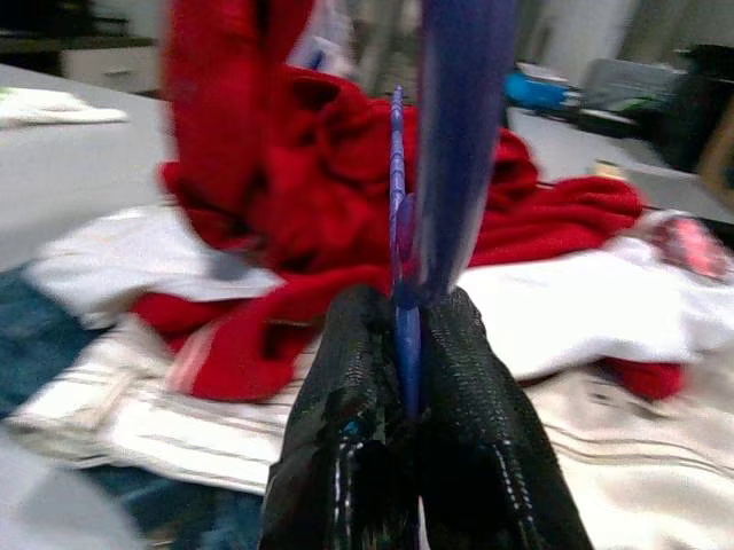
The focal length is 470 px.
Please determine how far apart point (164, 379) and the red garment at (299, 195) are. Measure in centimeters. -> 10.7 cm.
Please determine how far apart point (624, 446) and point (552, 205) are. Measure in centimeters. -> 13.1 cm.
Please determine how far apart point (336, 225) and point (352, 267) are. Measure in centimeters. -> 2.4 cm.
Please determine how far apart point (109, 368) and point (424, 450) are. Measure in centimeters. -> 20.3 cm.
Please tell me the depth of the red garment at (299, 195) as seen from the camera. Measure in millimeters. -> 217 mm.
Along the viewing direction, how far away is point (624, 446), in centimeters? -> 16.9 cm.
